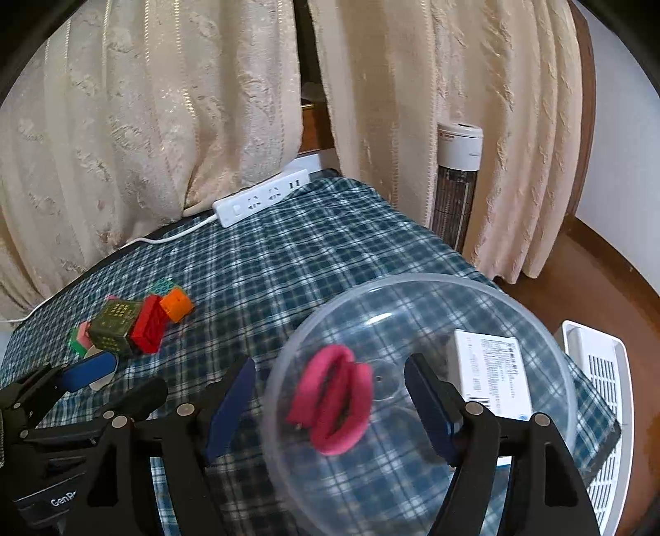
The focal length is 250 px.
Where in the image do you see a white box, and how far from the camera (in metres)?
[491,371], 0.146 metres

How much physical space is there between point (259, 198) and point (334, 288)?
25.6 cm

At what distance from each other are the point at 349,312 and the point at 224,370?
12.4 cm

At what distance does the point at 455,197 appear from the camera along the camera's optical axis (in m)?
0.52

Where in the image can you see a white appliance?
(609, 373)

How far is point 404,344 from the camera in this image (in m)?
0.21

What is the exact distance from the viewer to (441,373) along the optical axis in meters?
0.18

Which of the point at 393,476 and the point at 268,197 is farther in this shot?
the point at 268,197

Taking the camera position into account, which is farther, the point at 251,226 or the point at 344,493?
the point at 251,226

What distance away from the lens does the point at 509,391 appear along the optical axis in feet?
0.44

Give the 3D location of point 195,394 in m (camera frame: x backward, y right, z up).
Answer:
(-0.192, -0.123, -0.094)

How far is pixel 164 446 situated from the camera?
0.171ft

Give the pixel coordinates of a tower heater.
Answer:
[458, 182]

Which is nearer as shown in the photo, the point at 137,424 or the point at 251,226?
the point at 137,424

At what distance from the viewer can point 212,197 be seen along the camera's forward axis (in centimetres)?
39.7

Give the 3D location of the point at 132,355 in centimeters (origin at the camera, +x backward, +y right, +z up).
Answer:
(-22.4, -23.4, -7.6)

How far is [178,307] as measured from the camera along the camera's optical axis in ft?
0.83

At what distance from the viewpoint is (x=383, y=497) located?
0.404 ft

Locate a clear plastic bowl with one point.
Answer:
(516, 301)

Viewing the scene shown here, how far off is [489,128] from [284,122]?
591 millimetres

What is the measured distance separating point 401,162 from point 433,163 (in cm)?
6.8
